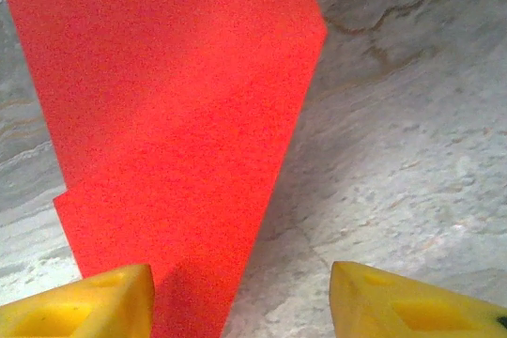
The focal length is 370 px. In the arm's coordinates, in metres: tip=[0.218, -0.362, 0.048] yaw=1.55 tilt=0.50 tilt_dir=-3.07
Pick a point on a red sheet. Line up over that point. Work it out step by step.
Red sheet: at (172, 38)
Where the gripper would land: (244, 258)
Offset right in the picture ≈ -0.024 m
Offset up in the picture ≈ 0.073 m
Picture right, in the arm's axes = (cos(yaw), sin(yaw)) = (cos(1.55), sin(1.55)) = (0.021, 1.000)
Picture up, in the arm's axes = (-sin(yaw), cos(yaw)) = (-1.000, 0.021)
Move = offset right · picture right + offset up · picture up = -0.024 · (0.021, 1.000) + 0.073 · (-1.000, 0.021) = (-0.074, -0.022) m
Goal = tip + move = (0.218, -0.362) + (-0.074, -0.022) = (0.144, -0.384) m
Length of the move = √((-0.074)² + (-0.022)²) = 0.077 m
Lined up before the move (within 0.02 m)? 0.077 ≥ 0.02, so no
